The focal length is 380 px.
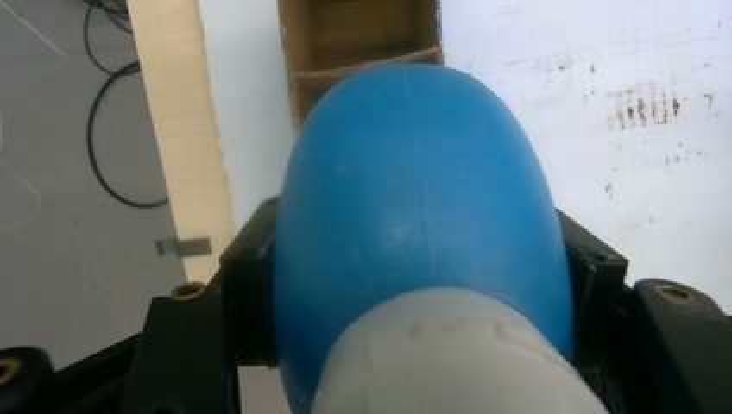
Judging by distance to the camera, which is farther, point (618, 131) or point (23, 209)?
point (23, 209)

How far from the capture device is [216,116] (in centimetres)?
42.3

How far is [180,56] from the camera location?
41.8cm

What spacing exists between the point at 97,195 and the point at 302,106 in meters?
1.182

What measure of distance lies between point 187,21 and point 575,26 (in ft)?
1.351

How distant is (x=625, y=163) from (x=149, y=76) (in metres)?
0.537

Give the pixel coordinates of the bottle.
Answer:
[415, 214]

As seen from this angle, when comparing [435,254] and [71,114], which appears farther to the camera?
[71,114]

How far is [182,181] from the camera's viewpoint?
447mm

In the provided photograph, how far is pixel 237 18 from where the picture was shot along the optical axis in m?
0.399

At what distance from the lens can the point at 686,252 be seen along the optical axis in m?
0.409

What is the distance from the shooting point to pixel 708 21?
0.371 m

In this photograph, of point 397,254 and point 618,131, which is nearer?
point 397,254

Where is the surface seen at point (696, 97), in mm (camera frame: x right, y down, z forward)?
(340, -113, 383)

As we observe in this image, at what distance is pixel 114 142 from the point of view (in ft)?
3.623

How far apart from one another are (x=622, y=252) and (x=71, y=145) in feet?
4.533

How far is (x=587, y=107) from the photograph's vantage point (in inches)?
15.37

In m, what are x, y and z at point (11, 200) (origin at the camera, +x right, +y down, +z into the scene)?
(-1.094, -0.020, 1.147)
